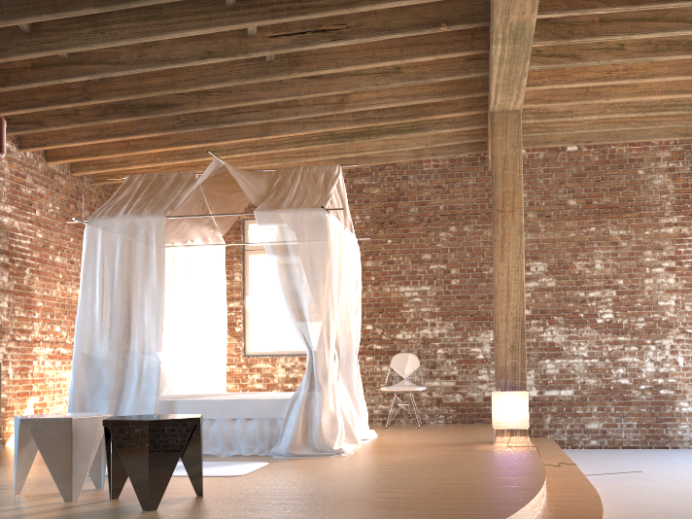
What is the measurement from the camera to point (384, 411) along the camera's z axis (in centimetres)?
1064

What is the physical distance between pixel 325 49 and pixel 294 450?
3434 millimetres

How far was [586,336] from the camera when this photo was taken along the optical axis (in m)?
10.4

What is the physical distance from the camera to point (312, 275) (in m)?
7.40

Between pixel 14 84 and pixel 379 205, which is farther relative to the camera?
pixel 379 205

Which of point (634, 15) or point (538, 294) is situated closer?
point (634, 15)

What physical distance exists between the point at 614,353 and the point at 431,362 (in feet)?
7.25

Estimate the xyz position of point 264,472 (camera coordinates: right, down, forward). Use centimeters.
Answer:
(-58, 153, 604)

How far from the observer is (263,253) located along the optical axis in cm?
1121

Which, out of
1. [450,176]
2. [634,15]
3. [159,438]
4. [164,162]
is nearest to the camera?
[159,438]

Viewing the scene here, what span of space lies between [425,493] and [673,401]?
244 inches

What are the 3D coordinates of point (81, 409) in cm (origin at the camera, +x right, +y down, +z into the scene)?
(-234, 133, 749)

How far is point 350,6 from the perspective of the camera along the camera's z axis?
6318 millimetres

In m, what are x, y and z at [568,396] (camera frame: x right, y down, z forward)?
(2.70, 1.66, 10.32)

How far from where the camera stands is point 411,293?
10772 mm

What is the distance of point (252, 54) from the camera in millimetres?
7040

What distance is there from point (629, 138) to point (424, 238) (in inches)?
107

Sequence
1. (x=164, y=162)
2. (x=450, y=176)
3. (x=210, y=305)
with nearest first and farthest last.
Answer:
1. (x=210, y=305)
2. (x=164, y=162)
3. (x=450, y=176)

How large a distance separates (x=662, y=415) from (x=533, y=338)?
1.76 meters

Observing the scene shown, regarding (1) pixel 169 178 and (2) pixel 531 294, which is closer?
(1) pixel 169 178

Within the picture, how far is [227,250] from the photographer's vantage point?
11.2m

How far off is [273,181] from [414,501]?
13.9ft

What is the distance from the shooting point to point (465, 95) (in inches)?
335
